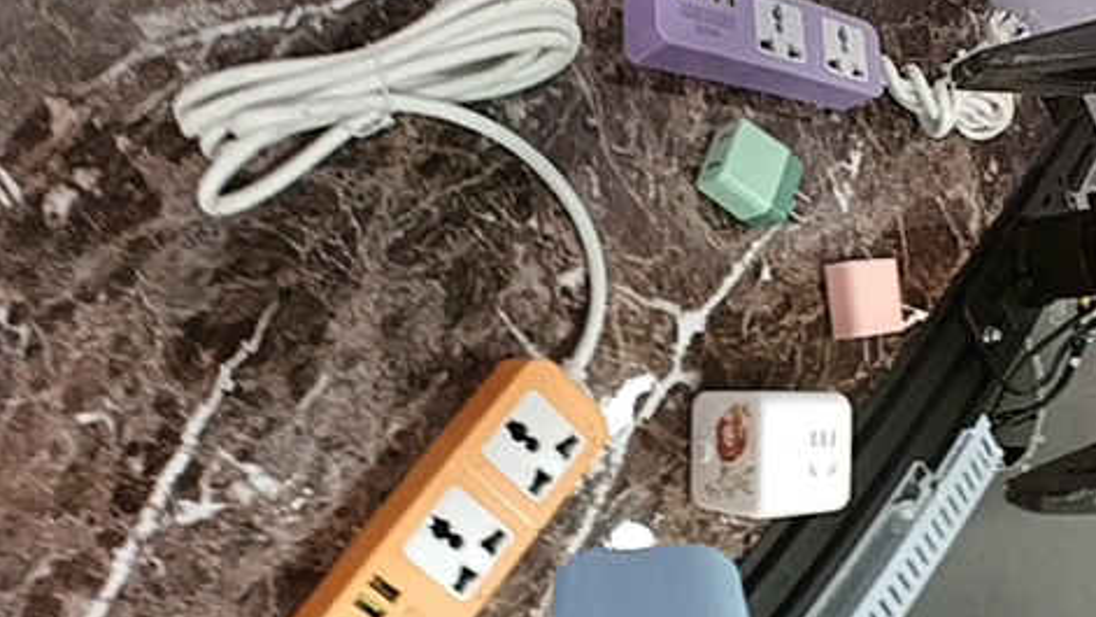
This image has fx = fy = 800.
- Which sits closer to the frame's right border: the orange plastic power strip @ <401, 597> or the white cube-shaped socket block @ <773, 452>?
= the white cube-shaped socket block
- Which way should a wrist camera swing, right or left, to re-center its view from the white cube-shaped socket block @ <773, 452> to the orange plastic power strip @ <401, 597>?
= left
